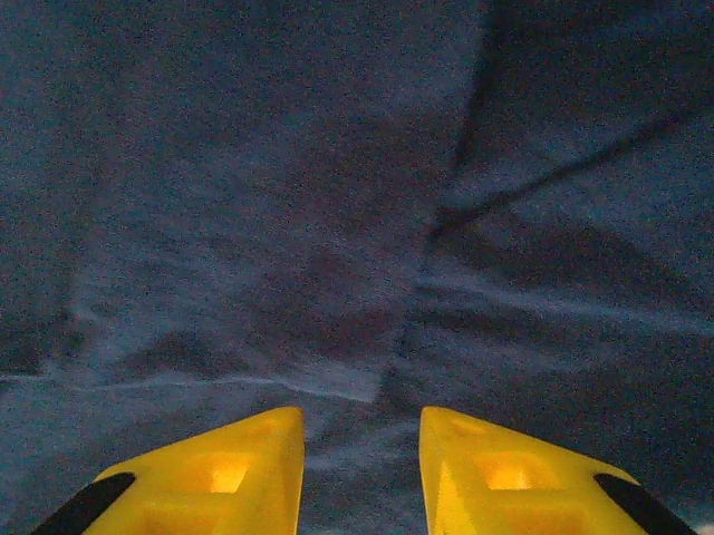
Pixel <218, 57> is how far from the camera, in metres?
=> 0.102
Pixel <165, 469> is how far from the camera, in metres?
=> 0.065
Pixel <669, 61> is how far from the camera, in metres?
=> 0.079
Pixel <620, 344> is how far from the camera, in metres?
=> 0.101
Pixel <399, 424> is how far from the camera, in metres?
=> 0.129
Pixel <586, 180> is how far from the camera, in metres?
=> 0.090
